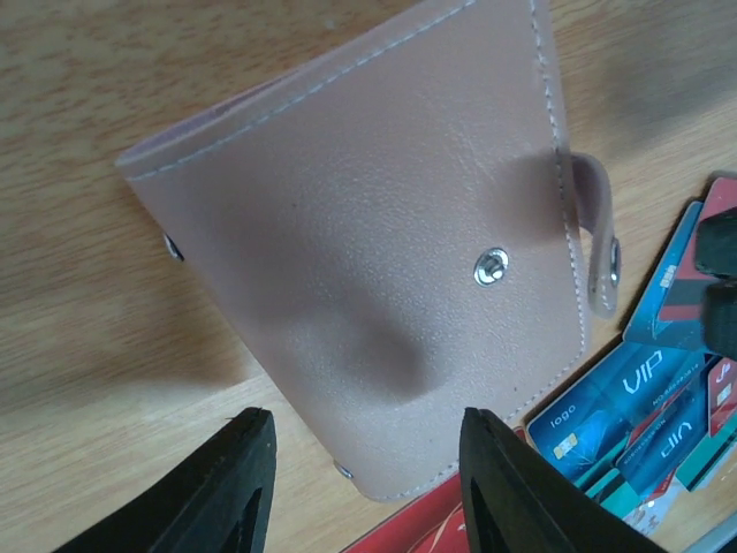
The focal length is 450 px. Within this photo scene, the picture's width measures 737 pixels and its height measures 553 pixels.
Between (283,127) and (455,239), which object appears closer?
(283,127)

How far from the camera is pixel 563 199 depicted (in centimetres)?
9.9

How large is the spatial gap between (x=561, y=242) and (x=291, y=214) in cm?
6.4

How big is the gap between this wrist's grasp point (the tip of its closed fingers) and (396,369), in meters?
0.015

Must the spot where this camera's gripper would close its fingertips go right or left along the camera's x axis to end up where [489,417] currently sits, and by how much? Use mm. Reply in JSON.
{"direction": "right", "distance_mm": 23}

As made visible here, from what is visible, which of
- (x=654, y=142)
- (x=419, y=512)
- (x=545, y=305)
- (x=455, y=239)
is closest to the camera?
(x=455, y=239)

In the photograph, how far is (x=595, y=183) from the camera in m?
0.096

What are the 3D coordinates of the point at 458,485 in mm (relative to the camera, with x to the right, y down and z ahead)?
(34, 76, 161)

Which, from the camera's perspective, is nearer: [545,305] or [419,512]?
[545,305]

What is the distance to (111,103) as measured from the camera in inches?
2.84

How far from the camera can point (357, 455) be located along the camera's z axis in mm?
108

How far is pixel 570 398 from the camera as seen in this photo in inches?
6.52

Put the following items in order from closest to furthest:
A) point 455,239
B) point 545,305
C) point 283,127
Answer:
point 283,127
point 455,239
point 545,305

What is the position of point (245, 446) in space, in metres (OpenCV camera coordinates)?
(-0.021, 0.030, 0.078)

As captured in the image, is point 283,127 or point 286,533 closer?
point 283,127

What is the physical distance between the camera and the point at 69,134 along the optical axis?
71mm

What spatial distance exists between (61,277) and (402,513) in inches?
5.10

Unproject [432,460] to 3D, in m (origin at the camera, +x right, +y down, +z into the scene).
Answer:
(0.018, 0.048, 0.116)

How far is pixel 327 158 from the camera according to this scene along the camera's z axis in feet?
0.242

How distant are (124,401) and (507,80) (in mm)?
100

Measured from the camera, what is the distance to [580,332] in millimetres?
125

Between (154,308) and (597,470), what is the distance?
0.638 ft

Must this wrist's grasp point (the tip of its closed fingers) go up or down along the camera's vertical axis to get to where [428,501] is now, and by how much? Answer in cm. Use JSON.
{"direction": "down", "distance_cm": 4.7}

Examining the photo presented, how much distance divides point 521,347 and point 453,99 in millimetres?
65

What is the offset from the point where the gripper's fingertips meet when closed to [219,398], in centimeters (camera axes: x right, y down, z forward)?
(-3.4, -0.5, 0.9)

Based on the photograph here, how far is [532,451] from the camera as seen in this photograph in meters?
0.073
